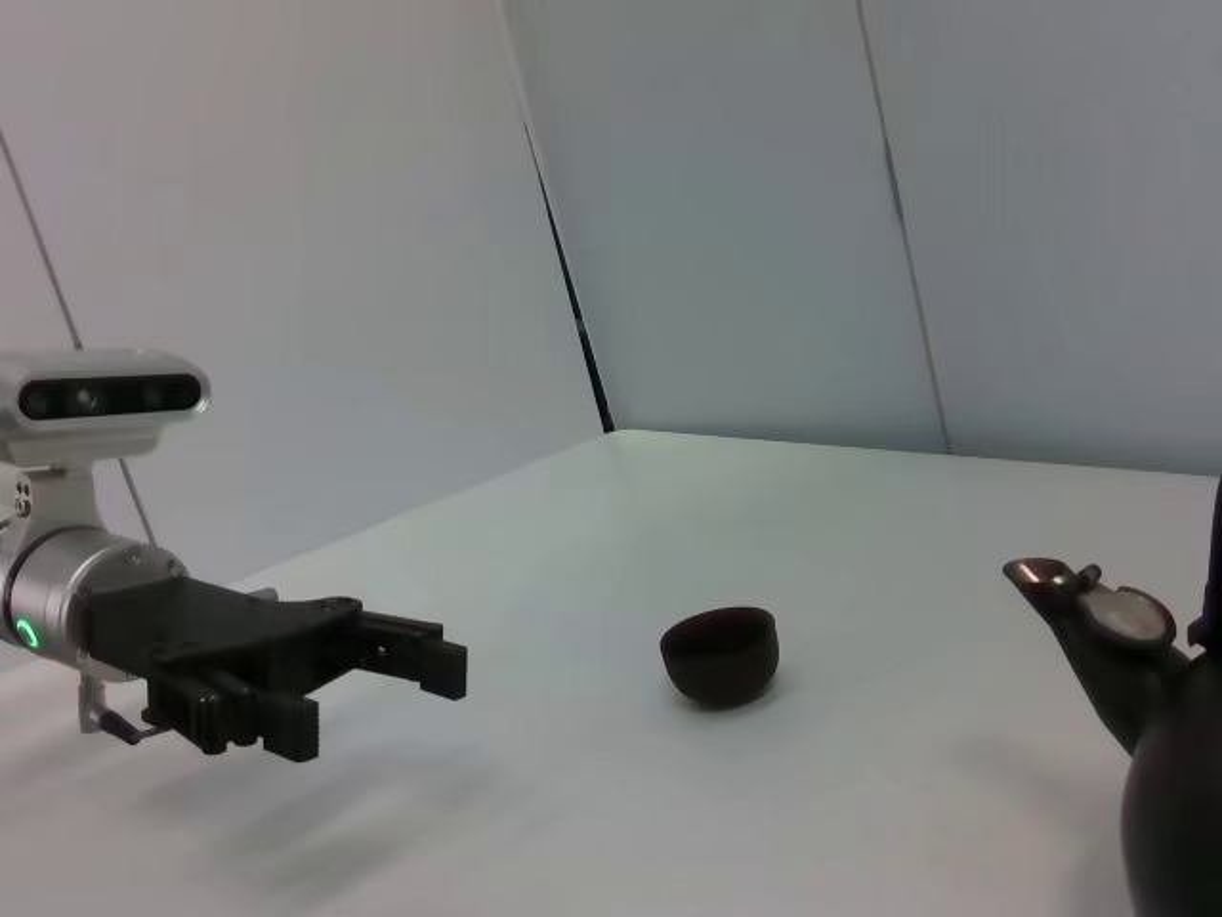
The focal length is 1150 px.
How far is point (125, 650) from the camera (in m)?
0.430
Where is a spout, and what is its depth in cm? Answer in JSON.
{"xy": [1089, 614], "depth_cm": 31.4}
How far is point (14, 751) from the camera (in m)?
0.661
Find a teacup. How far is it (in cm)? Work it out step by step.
Position in the image: (718, 656)
Edges: (663, 659), (778, 659)
Span in the image = 778 - 663 = 115 px
Real span ≈ 4.9 cm
Depth = focal length * real span / span in the image = 1150 * 4.9 / 115 = 49.0 cm
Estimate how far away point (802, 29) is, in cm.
72.7
